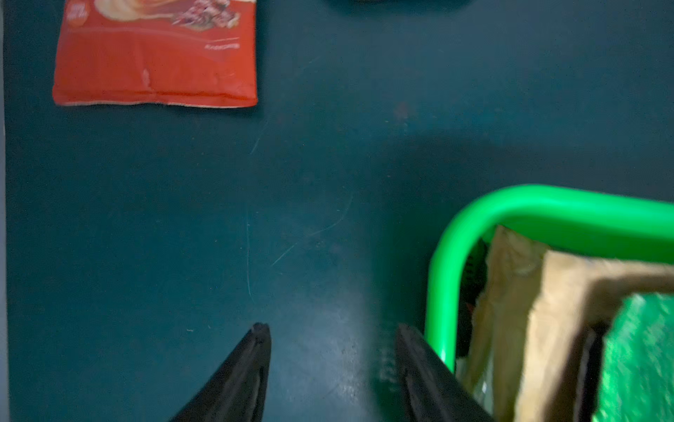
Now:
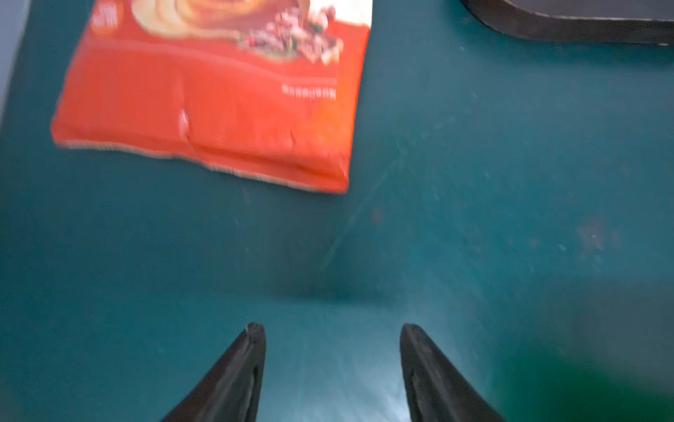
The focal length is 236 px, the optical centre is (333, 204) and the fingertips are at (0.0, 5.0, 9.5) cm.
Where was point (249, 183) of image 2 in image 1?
[196, 113]
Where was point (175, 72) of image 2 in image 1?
[133, 44]
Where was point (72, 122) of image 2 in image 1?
[67, 89]
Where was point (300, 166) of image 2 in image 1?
[225, 95]
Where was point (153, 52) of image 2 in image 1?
[115, 33]
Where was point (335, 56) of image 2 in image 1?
[235, 23]
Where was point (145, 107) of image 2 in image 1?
[118, 70]
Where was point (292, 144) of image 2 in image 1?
[217, 81]
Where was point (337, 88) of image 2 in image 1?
[240, 42]
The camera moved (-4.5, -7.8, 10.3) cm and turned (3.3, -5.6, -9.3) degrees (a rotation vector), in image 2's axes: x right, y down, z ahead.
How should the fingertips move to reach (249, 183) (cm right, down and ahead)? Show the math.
Match in image 1: (196, 113)
Lens distortion: small, but non-square pixels can throw off triangulation
Estimated depth ~ 15.5 cm
Right of the camera = (x - centre x) * depth / focal length = (249 - 333) * 15.5 / 236 = -5.5 cm
Down from the camera = (y - centre y) * depth / focal length = (183 - 204) * 15.5 / 236 = -1.4 cm
Offset = (right, down, depth) - fingertips = (-5.5, -1.4, 15.5) - (0.0, 5.0, 9.5) = (-5.5, -6.4, 6.0) cm
Between the fingers? no
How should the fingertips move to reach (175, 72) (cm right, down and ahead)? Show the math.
Match in image 1: (133, 44)
Lens distortion: small, but non-square pixels can throw off triangulation
Estimated depth ~ 13.9 cm
Right of the camera ~ -9.3 cm
Down from the camera ~ -7.3 cm
Offset = (right, down, depth) - fingertips = (-9.3, -7.3, 13.9) - (0.0, 5.0, 9.5) = (-9.3, -12.3, 4.4) cm
Between the fingers? no
